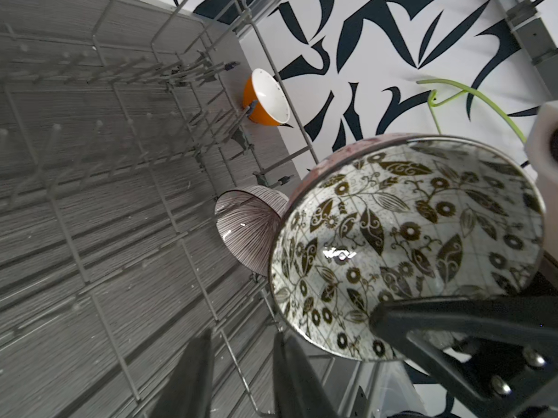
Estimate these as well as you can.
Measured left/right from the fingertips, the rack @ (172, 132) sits 9.5 cm to the left.
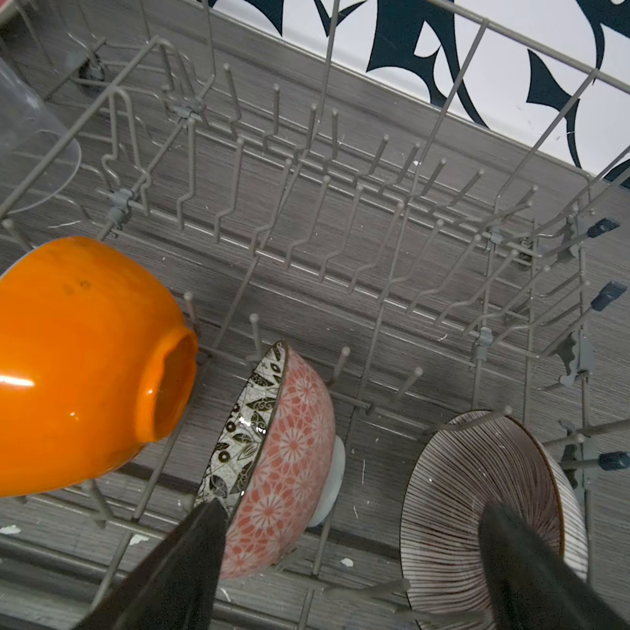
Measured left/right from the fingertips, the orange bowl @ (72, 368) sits 11.0 cm to the left.
